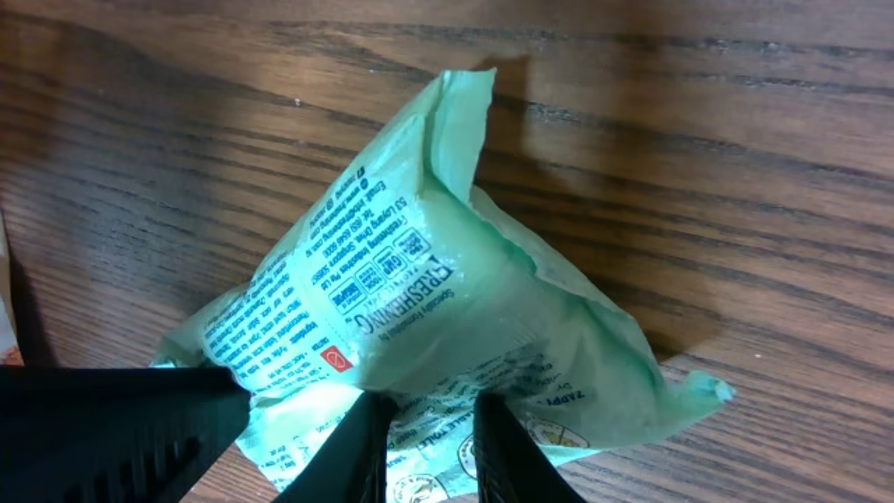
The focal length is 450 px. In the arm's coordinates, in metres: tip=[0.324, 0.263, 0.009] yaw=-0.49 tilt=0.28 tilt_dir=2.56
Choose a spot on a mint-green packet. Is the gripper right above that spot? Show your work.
Mint-green packet: at (411, 299)
Spot straight below the gripper: (442, 415)
Offset right in the image ≈ -0.002 m
Offset up in the image ≈ 0.033 m
Image right, in the arm's axes = (cos(yaw), sin(yaw)) = (cos(-0.49), sin(-0.49)) = (0.882, -0.471)
Image up, in the arm's axes = (-sin(yaw), cos(yaw)) = (0.471, 0.882)
Move = offset right * image right + offset up * image up = -0.002 * (0.882, -0.471) + 0.033 * (0.471, 0.882) = (0.014, 0.030) m
Target = tip + move = (0.324, 0.263) + (0.014, 0.030) = (0.338, 0.293) m
Distance to move = sqrt(0.014^2 + 0.030^2) = 0.033 m
Lined up (within 0.02 m)? 0.033 >= 0.02, so no
